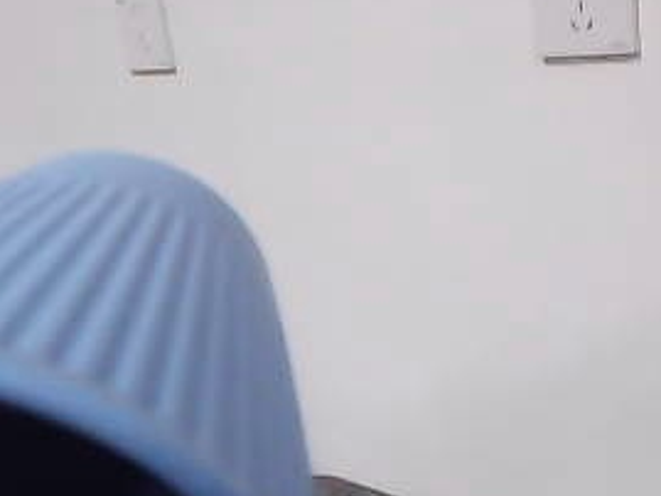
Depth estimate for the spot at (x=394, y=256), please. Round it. roughly 100 cm
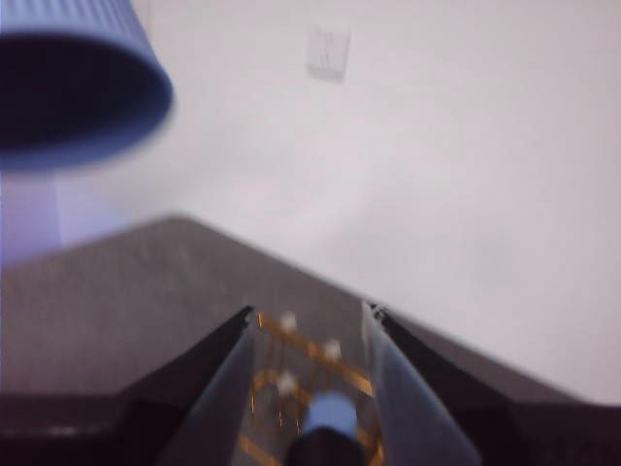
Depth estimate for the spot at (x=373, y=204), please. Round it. roughly 89 cm
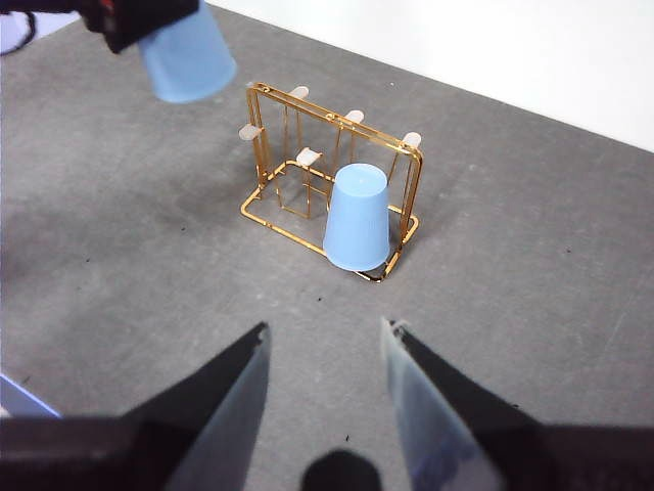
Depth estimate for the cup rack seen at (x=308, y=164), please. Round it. roughly 52 cm
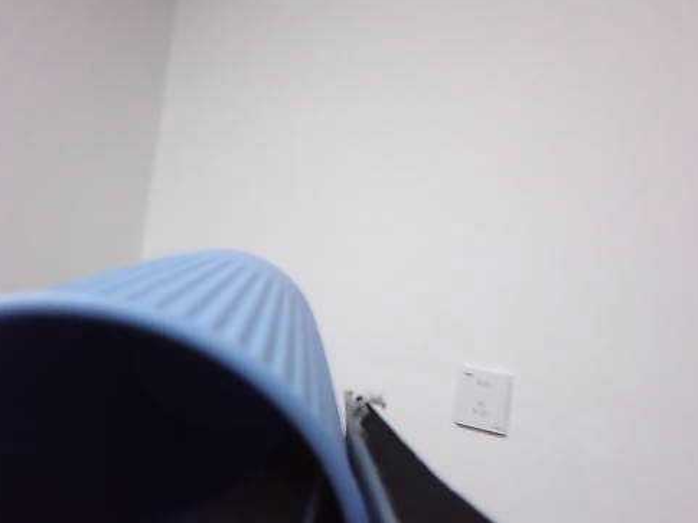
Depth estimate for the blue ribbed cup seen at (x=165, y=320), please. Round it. roughly 9 cm
